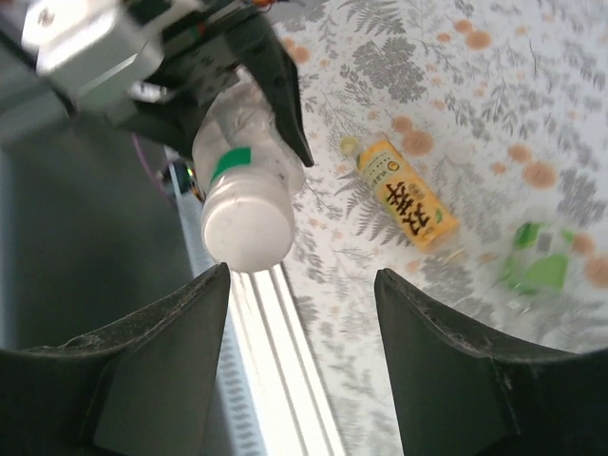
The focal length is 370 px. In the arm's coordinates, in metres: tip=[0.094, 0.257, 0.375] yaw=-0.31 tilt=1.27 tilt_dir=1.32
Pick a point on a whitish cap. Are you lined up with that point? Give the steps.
Whitish cap: at (248, 226)
Where the gripper would land if it went straight down: (362, 349)
Offset right in the image ≈ -0.021 m
Offset up in the image ≈ 0.020 m
Image right, in the arm's axes = (cos(yaw), sin(yaw)) = (cos(-0.31), sin(-0.31)) = (0.952, -0.305)
Image up, in the arm's axes = (-sin(yaw), cos(yaw)) = (0.305, 0.952)
Move = offset right × image right + offset up × image up = -0.021 × (0.952, -0.305) + 0.020 × (0.305, 0.952) = (-0.014, 0.025) m
Goal = tip + move = (0.094, 0.257) + (-0.014, 0.025) = (0.080, 0.282) m
Distance to move = √((-0.014)² + 0.025²) = 0.029 m
Lined up (within 0.02 m)? 0.029 ≥ 0.02, so no
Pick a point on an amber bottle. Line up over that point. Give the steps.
Amber bottle: at (408, 199)
Where the gripper would land if it went straight down: (362, 349)
Offset right in the image ≈ 0.071 m
Offset up in the image ≈ 0.178 m
Image right, in the arm's axes = (cos(yaw), sin(yaw)) = (cos(-0.31), sin(-0.31)) = (0.952, -0.305)
Image up, in the arm's axes = (-sin(yaw), cos(yaw)) = (0.305, 0.952)
Move = offset right × image right + offset up × image up = 0.071 × (0.952, -0.305) + 0.178 × (0.305, 0.952) = (0.122, 0.148) m
Goal = tip + move = (0.094, 0.257) + (0.122, 0.148) = (0.216, 0.405) m
Distance to move = √(0.122² + 0.148²) = 0.192 m
Lined up already (within 0.02 m)? 0.192 ≥ 0.02, so no
